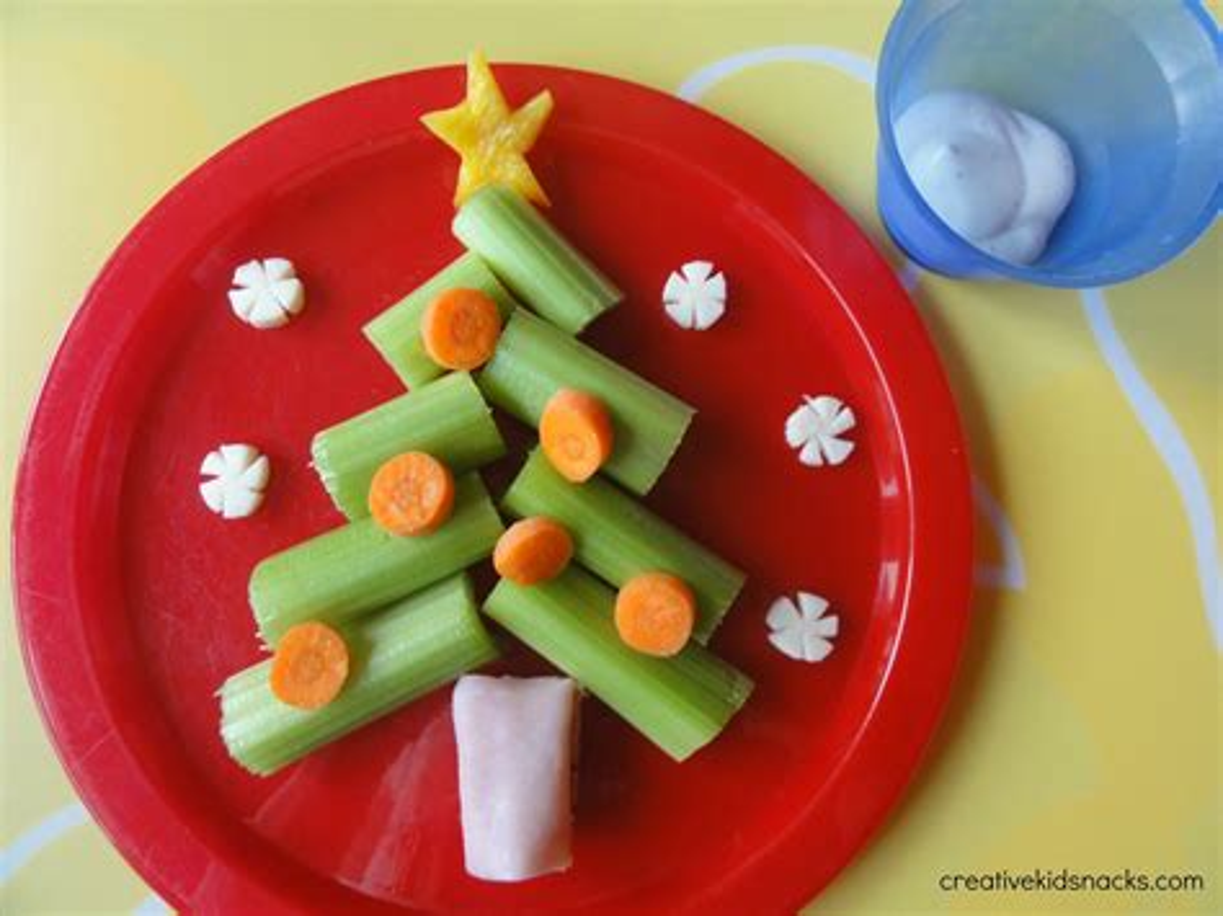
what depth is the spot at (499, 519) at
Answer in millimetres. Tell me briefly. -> Around 430 millimeters.
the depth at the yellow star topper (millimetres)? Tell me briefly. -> 439 millimeters or so.
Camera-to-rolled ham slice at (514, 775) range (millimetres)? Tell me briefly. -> Roughly 420 millimeters.
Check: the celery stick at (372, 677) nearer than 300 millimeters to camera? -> No.
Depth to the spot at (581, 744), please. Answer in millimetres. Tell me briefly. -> That's 441 millimeters.
